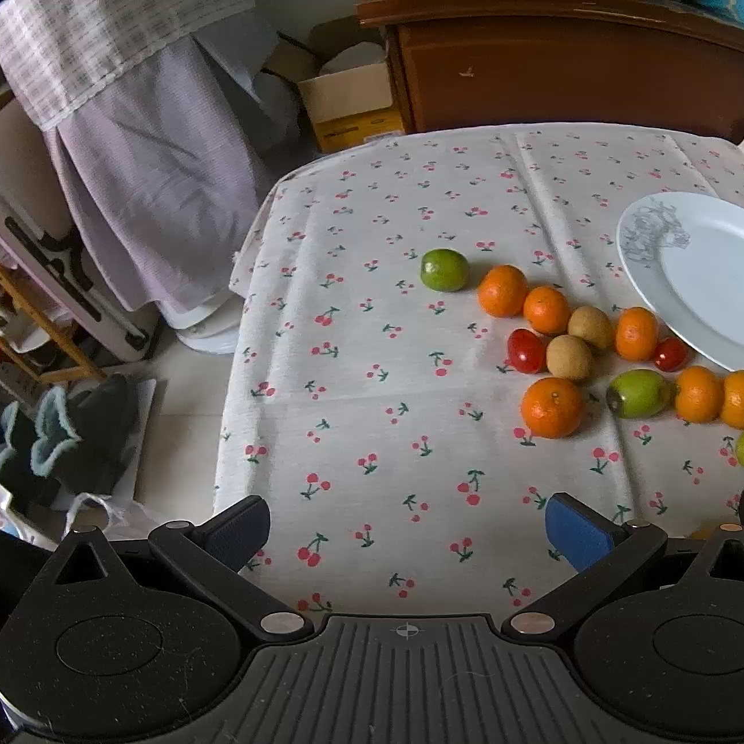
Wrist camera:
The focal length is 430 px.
If you faced the camera, which of your ears, left or right, would be farther from the white plate at [721, 274]? Answer: Right.
Would a person facing the camera need to reach to their right to get the red tomato at [523, 347]? Answer: No.
